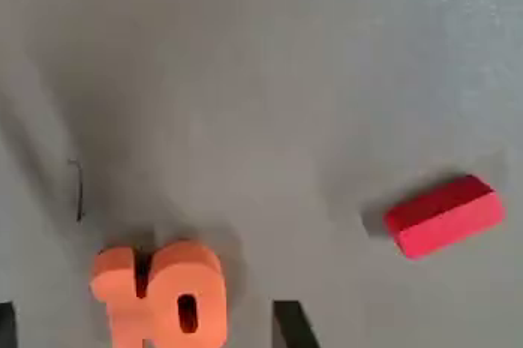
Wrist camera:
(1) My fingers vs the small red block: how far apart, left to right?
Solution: 3.5 inches right to line up with the small red block.
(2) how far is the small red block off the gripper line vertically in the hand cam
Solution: 0.9 inches up relative to the gripper axis.
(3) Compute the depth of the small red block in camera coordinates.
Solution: Its depth is about 6.8 inches.
